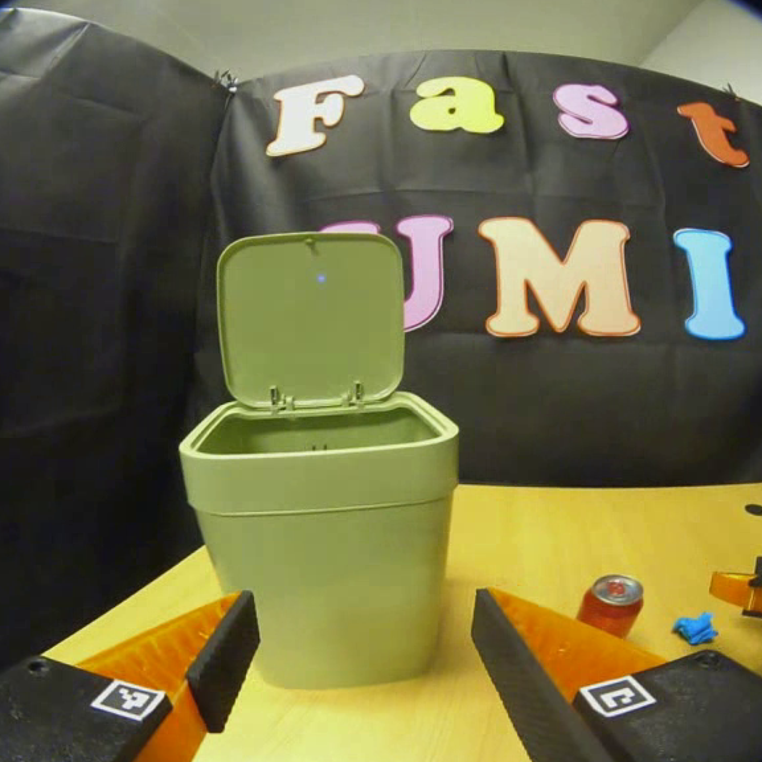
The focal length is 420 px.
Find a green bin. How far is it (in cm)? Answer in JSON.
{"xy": [319, 461], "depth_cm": 26.7}
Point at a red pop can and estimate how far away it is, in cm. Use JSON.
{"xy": [613, 602], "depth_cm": 29.2}
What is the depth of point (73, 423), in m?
0.627
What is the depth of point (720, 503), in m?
0.565
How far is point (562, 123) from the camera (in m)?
0.678
